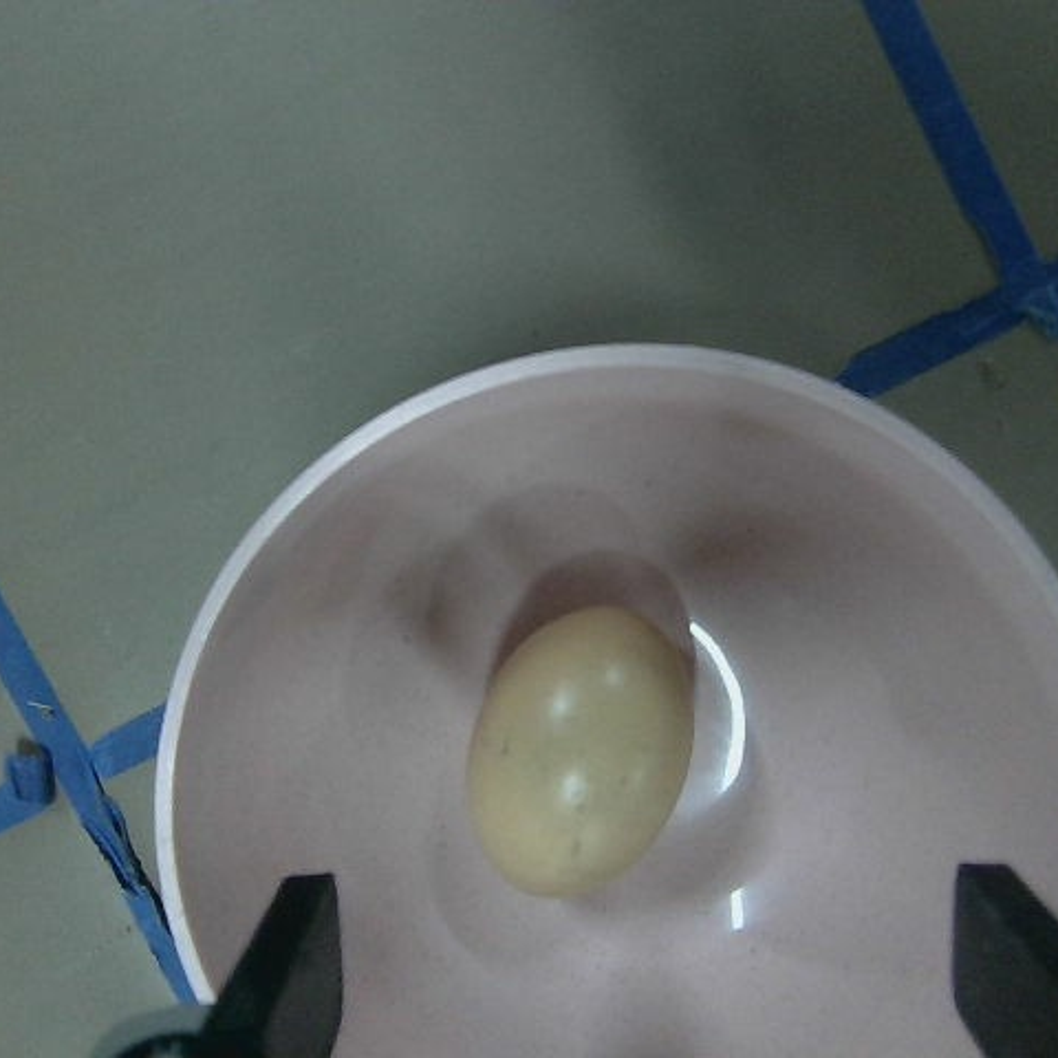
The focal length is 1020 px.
I'm curious how wide the egg is. Give it in centimeters. Format: JSON
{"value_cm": 4.0}
Give the depth of the egg relative to the camera. Give it in centimeters. Format: JSON
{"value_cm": 18.7}
